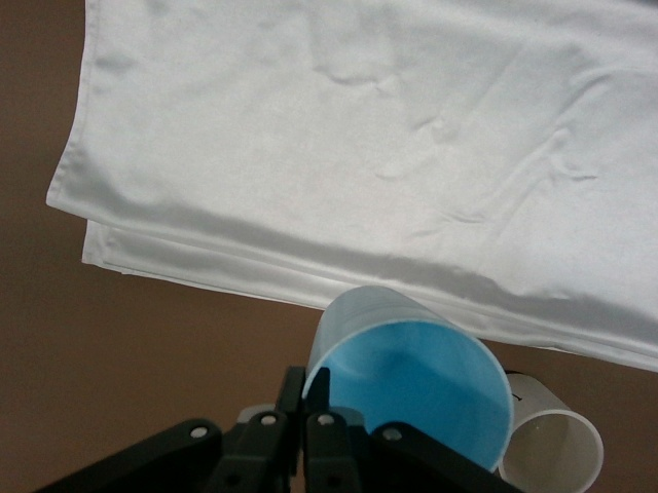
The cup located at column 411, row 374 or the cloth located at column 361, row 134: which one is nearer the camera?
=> It looks like the cup is nearer.
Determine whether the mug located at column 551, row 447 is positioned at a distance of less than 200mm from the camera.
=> No.
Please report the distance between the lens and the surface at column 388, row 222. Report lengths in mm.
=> About 407mm from the camera.
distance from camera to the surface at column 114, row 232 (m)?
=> 0.407m or so.
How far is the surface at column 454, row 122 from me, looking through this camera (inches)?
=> Roughly 15.5in from the viewpoint.
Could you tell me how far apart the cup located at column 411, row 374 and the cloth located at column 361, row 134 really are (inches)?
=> Straight line: 10.3in.
